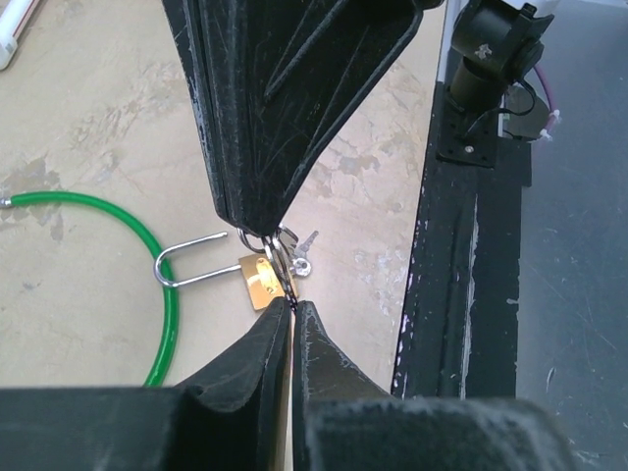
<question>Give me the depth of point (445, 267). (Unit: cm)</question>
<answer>Depth: 43.8 centimeters.</answer>
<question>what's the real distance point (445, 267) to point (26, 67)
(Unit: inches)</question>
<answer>Just about 22.9 inches.</answer>
